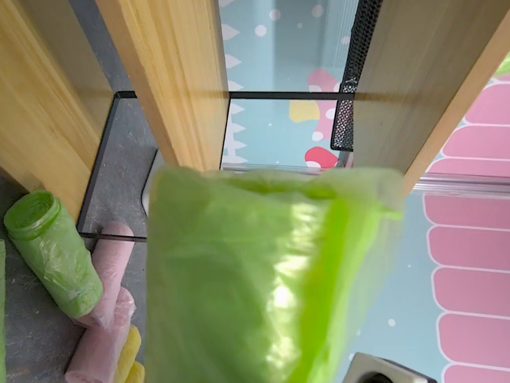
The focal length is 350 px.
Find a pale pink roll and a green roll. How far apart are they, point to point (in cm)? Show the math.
Pale pink roll: pixel (96, 359), depth ≈ 43.9 cm
Green roll: pixel (46, 238), depth ≈ 32.5 cm
Gap across the image ≈ 14.0 cm
Depth gap = 43.9 - 32.5 = 11.4 cm
Total distance = sqrt(gap across the image^2 + depth gap^2) = sqrt(14.0^2 + 11.4^2) = 18.1 cm
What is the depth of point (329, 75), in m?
0.70
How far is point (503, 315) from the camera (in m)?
0.78
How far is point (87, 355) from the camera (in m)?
0.44
